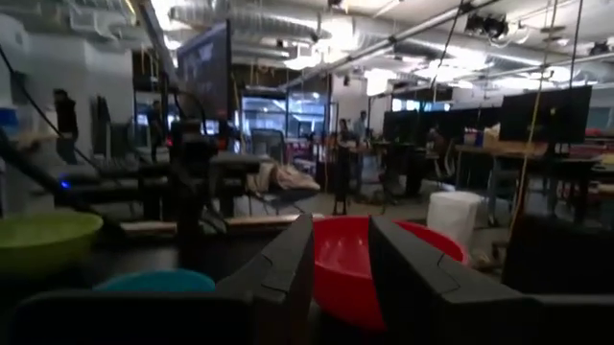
* **the red bowl located at (343, 287) L/R:** Right.
* **the blue bowl located at (179, 281) L/R:** Left.
* **Fingers up or down in cam image for the red bowl located at (343, 287):** Down.
* **distance from camera to the blue bowl located at (179, 281):** 42 cm.
